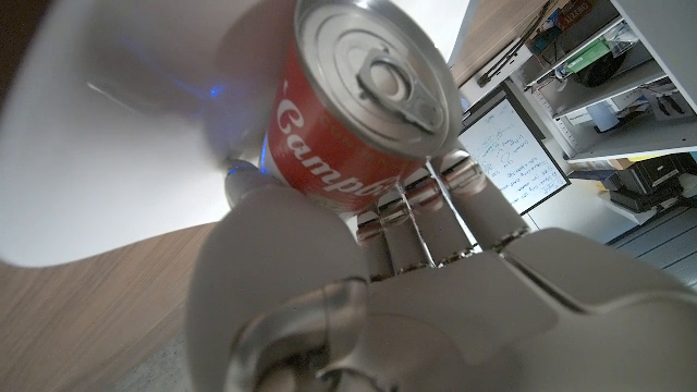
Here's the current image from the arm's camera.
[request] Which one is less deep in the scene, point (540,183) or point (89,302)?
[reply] Pretty sure it's point (89,302).
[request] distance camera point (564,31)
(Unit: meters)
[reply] Around 1.73 m.
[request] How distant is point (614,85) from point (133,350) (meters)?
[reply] I get 2.46 m.
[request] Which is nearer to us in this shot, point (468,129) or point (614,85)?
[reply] The closer one is point (614,85).
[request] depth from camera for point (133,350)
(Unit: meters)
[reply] Close to 0.52 m.
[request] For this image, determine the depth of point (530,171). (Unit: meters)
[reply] Point (530,171) sits about 1.91 m away.
